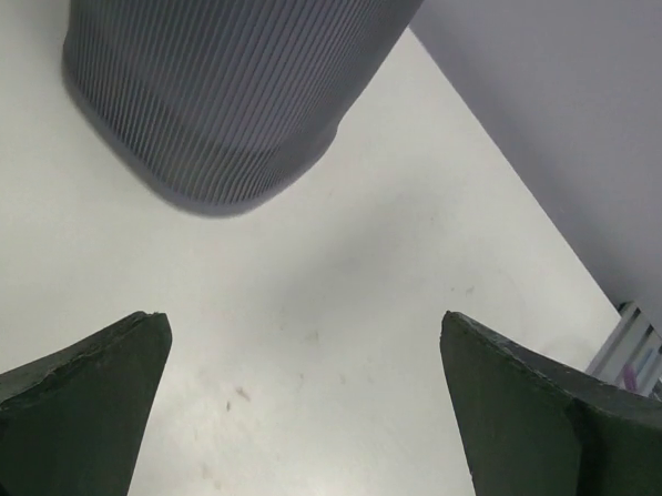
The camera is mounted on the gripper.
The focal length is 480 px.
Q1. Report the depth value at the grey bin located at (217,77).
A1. 0.312 m

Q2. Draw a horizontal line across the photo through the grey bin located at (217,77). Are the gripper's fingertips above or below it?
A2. below

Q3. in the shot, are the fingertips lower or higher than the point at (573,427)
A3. higher

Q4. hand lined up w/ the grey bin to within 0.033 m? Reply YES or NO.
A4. NO

